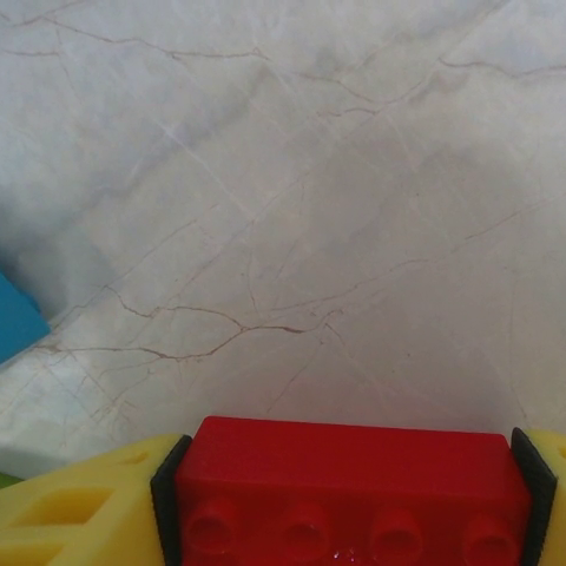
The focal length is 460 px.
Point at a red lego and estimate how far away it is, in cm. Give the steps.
Position in the image: (276, 494)
Edges: (177, 491), (526, 491)
Size in pixels = 526 - 177 = 349 px
True size ≈ 5.6 cm
Distance from the camera = focal length · true size / size in pixels = 460 · 5.6 / 349 = 7.4 cm
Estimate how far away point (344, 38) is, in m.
0.076
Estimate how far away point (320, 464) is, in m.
0.083
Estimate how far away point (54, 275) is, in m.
0.090
